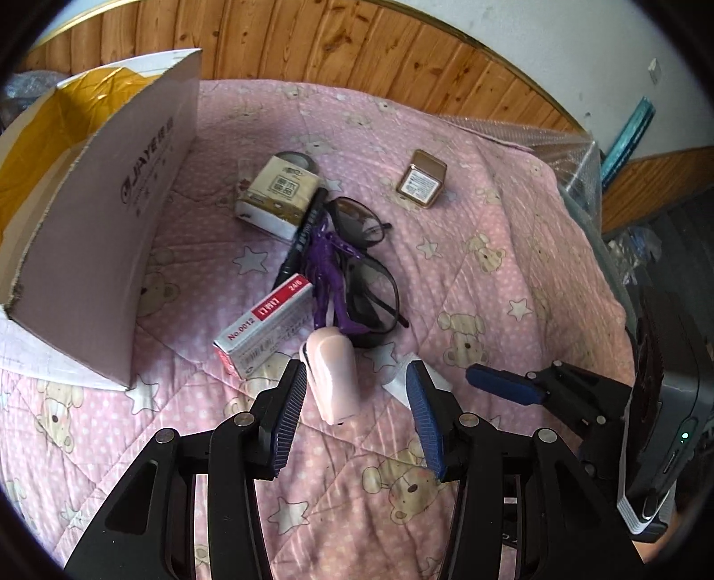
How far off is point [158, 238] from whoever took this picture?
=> It's roughly 7.4 inches from the lens.
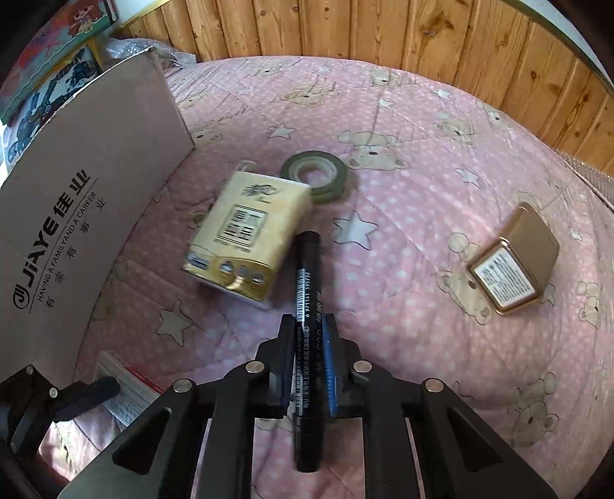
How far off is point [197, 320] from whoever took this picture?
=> It's roughly 5.1 inches from the lens.
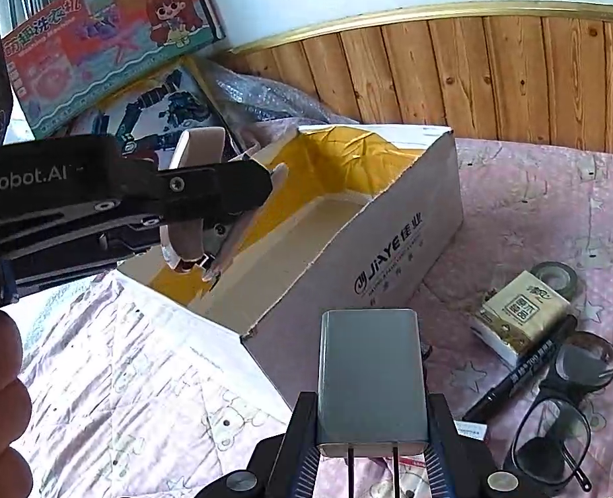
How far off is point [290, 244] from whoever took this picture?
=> It's roughly 20.8 inches from the lens.
